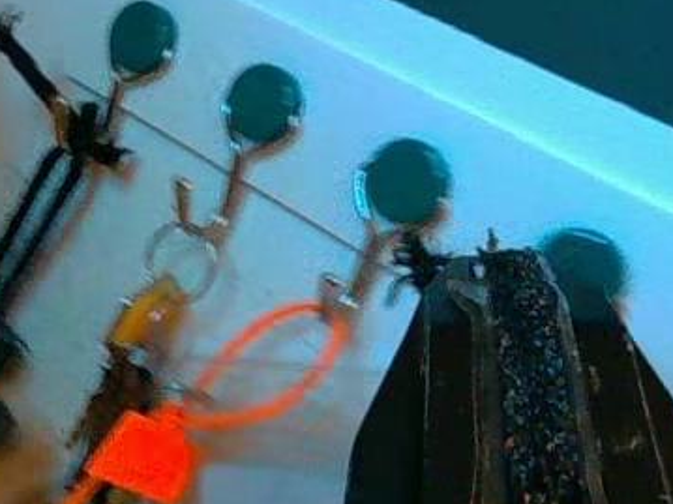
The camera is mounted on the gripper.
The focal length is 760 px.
How wide does the hand have to open to take the red tag @ (147,454), in cm?
Somewhere near 1.9cm.

How far into the scene is the red tag @ (147,454), counting from the camera, in cm?
Roughly 16.8cm.

